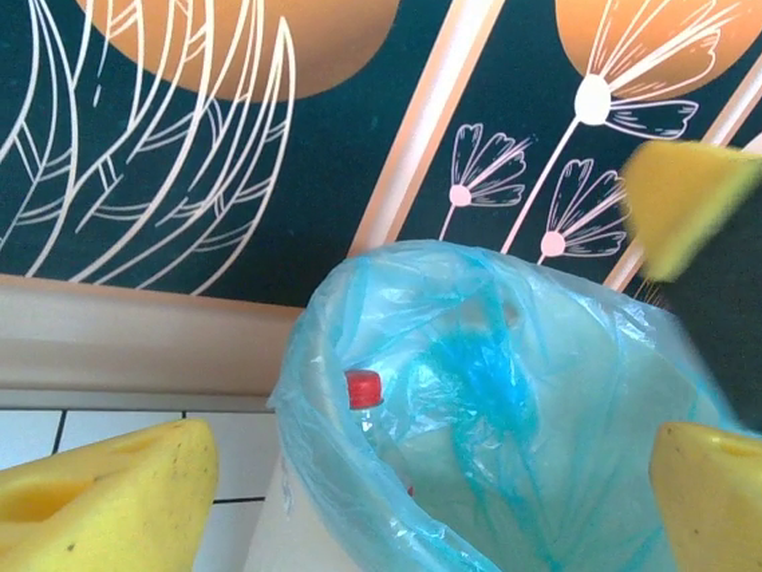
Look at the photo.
What's the remaining forward stroke to the red-capped bottle near column 363, row 389? In inches, please. Roughly is fine. Return JSON. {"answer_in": 8}
Check whether the red-capped bottle near column 363, row 389 lies right of the TCP. Return JSON. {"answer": false}
How far do the fingertips need to slide left or right to match up with the liner near column 536, row 385? In inches, please. Roughly is fine. Return JSON. Count right as positive. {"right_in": 3}
